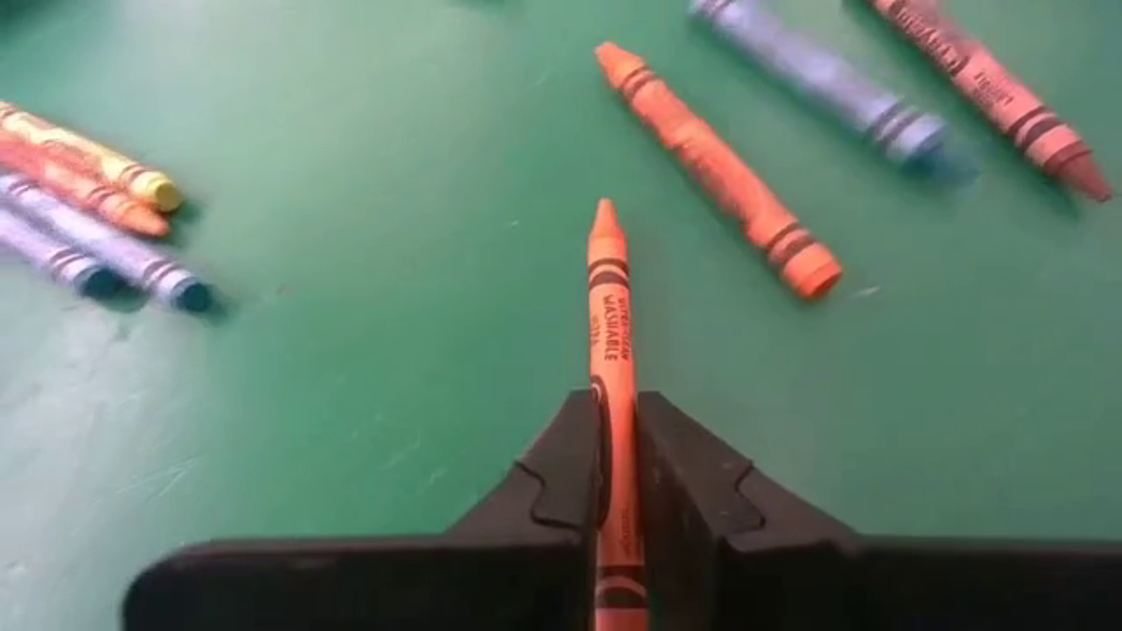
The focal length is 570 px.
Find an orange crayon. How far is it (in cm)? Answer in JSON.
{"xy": [800, 256], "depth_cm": 11.4}
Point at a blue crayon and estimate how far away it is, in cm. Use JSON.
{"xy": [905, 132], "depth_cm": 12.9}
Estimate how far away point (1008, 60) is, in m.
0.14
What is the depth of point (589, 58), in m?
0.16
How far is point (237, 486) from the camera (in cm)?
11.2
